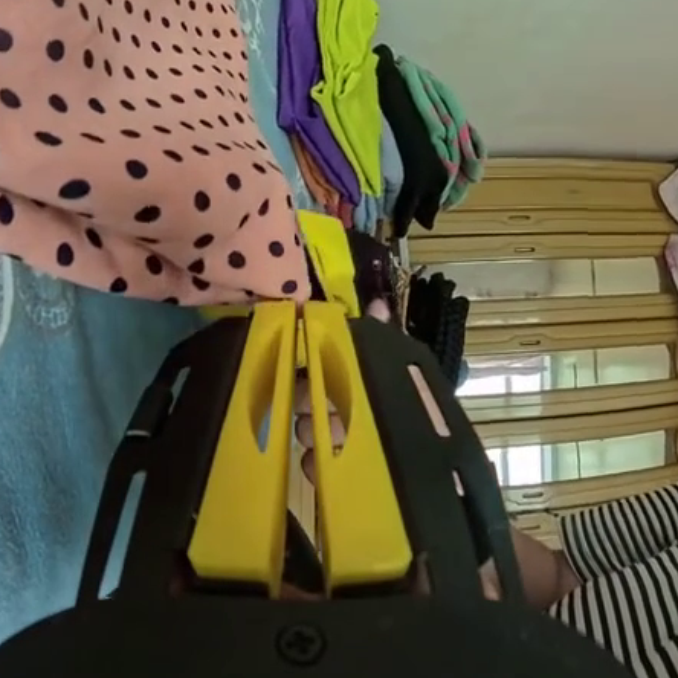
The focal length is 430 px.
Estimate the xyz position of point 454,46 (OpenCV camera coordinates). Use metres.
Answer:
(0.412, -0.982, 1.228)

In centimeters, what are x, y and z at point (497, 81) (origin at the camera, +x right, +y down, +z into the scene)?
(62.6, -97.2, 140.9)

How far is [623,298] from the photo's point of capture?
1.853 metres

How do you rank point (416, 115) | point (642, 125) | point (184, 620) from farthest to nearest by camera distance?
point (642, 125), point (416, 115), point (184, 620)

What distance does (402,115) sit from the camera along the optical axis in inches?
38.91

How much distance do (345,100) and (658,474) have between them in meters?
2.241

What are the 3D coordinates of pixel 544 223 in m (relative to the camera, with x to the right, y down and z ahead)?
(1.000, -0.543, 1.901)

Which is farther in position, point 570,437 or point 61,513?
point 570,437

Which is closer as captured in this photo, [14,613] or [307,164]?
[14,613]

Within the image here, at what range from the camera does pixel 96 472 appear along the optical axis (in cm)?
15.7

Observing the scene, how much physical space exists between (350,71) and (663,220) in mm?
2044

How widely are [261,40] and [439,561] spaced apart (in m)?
0.633

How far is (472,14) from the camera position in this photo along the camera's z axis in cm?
106.8

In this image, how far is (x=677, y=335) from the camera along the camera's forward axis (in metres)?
1.808

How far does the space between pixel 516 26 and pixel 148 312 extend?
1.503 meters

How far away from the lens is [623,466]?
5.973ft

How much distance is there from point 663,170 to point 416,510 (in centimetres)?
265.7

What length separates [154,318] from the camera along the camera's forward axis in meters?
0.216

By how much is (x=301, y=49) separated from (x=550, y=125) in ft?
5.297

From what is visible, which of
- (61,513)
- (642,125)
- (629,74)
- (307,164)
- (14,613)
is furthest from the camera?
(642,125)

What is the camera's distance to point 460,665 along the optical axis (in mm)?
47

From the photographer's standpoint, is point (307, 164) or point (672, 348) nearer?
point (307, 164)

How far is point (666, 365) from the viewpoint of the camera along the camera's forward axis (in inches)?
71.50
